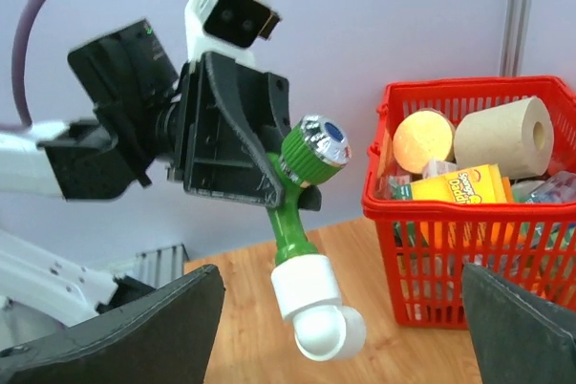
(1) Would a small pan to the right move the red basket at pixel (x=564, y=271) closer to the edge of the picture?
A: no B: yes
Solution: A
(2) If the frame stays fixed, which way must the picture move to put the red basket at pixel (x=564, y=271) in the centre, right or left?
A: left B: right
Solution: A
